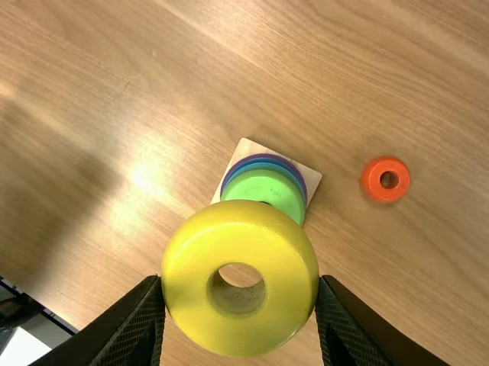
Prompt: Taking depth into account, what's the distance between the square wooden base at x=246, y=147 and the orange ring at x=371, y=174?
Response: It's about 4.6 inches.

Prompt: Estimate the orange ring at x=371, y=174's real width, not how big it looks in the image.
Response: Roughly 1.6 inches.

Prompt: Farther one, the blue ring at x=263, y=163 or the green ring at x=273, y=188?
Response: I'd go with the blue ring.

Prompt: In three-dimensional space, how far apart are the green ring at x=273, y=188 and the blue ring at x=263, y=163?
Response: Best guess: 2.1 inches.

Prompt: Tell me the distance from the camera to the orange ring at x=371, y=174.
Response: 10.7 inches.

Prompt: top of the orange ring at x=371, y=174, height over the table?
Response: Its top is 0.8 inches up.

